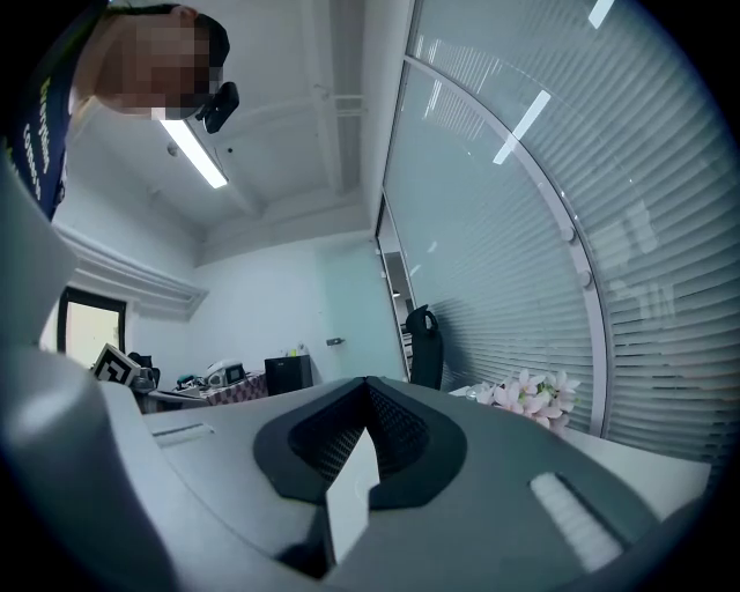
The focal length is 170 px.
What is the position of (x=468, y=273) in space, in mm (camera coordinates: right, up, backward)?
(409, 79, -668)

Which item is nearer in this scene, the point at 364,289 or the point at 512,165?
the point at 512,165

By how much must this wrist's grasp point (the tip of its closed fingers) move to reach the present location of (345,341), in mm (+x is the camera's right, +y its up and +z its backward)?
(-319, -581, -2069)

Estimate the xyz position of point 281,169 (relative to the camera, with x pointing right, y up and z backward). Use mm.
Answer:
(-1346, 1863, -2149)

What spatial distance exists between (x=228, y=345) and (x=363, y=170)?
10.678ft

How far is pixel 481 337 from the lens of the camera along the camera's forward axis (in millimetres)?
640

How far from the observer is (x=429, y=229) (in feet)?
3.007

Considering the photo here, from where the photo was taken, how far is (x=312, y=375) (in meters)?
2.060

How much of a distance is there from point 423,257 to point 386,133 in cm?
101.3

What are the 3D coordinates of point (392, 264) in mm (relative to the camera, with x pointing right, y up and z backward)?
(313, 401, -2447)

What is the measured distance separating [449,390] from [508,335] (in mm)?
655

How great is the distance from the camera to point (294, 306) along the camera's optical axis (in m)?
2.246

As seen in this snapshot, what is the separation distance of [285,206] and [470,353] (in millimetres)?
3302

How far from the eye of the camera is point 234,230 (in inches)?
100.40

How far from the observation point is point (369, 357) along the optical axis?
214.2cm

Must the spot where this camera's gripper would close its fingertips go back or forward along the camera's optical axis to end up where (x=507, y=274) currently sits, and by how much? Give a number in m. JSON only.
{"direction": "forward", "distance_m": 0.364}

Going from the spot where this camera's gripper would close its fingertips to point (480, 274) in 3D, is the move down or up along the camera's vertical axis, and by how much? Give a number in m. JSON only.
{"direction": "up", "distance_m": 0.120}

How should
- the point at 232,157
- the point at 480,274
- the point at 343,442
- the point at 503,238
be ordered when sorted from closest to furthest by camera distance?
1. the point at 343,442
2. the point at 503,238
3. the point at 480,274
4. the point at 232,157

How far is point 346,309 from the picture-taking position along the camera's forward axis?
226.8cm

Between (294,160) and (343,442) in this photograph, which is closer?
(343,442)

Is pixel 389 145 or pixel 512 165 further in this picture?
pixel 389 145

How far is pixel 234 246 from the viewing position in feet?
8.117

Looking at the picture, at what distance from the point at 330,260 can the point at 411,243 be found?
1.484m

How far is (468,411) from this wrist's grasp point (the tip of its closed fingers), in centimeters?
6.7

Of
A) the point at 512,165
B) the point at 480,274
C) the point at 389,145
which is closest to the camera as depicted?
the point at 512,165

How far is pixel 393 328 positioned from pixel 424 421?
87.89 inches

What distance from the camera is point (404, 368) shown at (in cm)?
212.7
